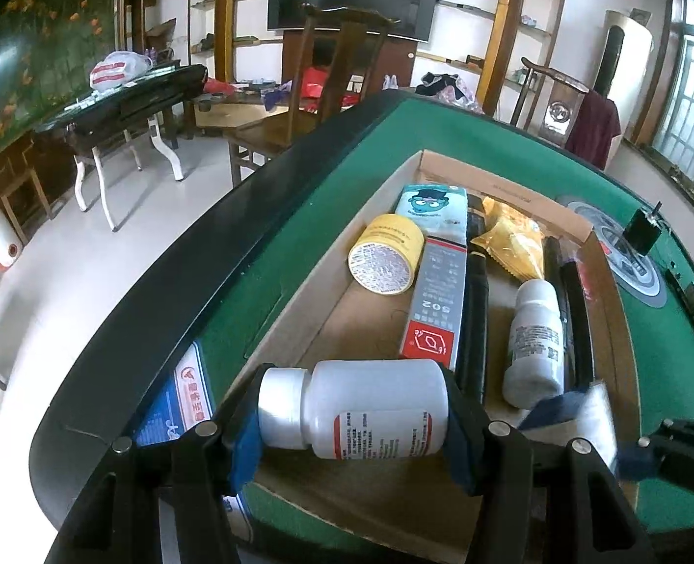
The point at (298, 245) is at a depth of 21 centimetres.
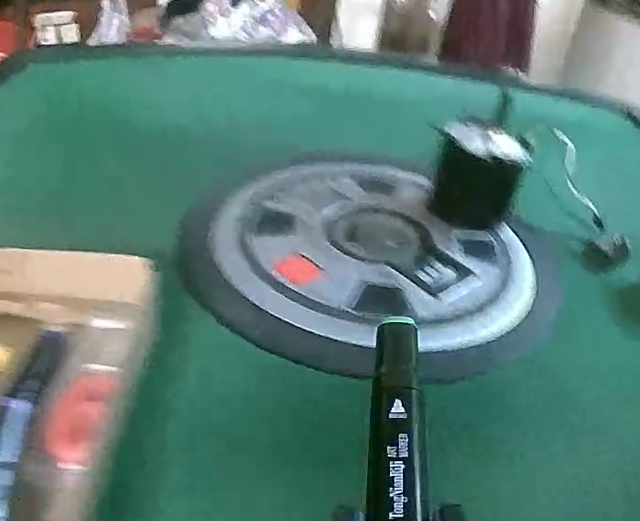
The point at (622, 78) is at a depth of 166 centimetres.
